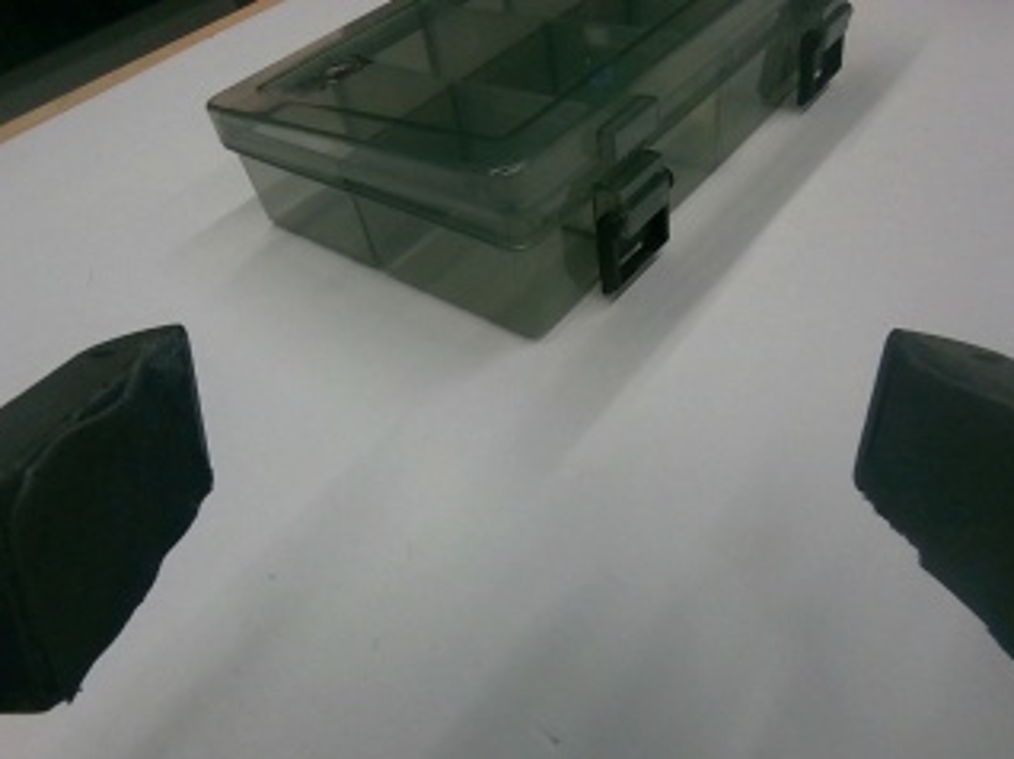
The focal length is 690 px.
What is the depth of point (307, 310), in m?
0.21
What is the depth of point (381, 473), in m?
0.17
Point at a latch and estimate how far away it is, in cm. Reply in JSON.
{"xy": [632, 186], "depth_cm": 17.4}
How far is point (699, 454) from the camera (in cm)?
15.3
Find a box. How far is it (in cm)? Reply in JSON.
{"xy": [479, 141], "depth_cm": 16.2}
